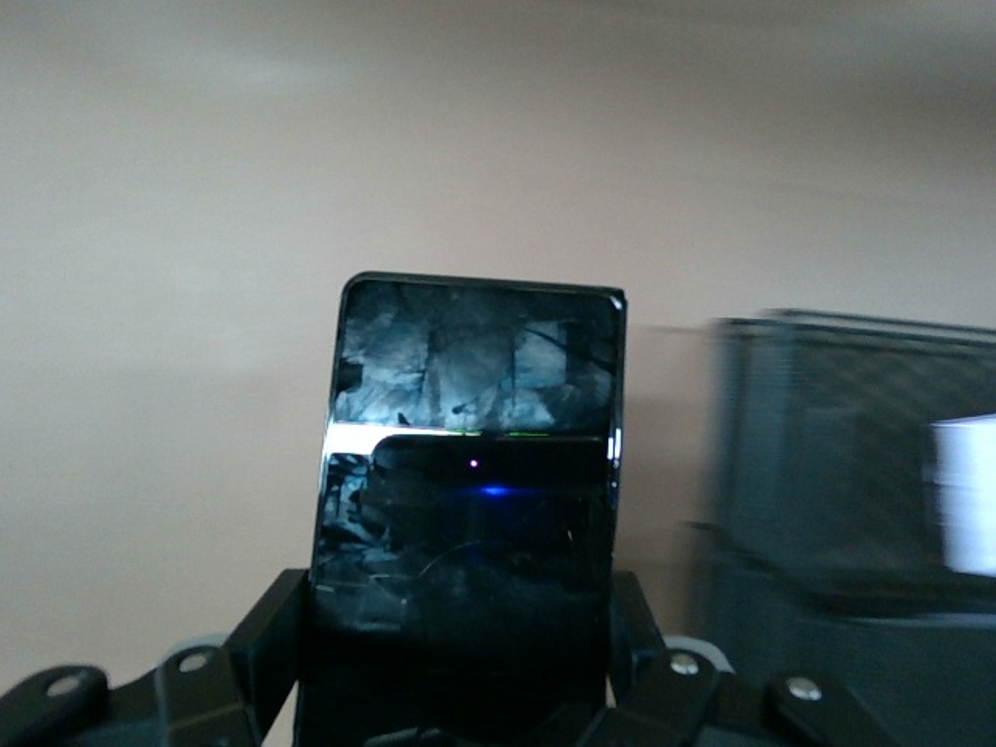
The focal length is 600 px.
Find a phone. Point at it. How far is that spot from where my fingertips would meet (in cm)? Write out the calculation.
Where the fingertips would meet: at (462, 595), depth ≈ 16.4 cm
Phone: at (469, 483), depth ≈ 14.5 cm
Forward = object depth − fingertip depth = 14.5 − 16.4 = -1.9 cm
Right of the fingertips ≈ 0.3 cm
Down from the fingertips ≈ -3.4 cm
Straight-line distance = √(forward² + right² + down²) = √((-1.9)² + 0.3² + (-3.4)²) = 3.9 cm
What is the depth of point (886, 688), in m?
0.258
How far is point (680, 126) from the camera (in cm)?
39.4
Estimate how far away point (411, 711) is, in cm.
13.9
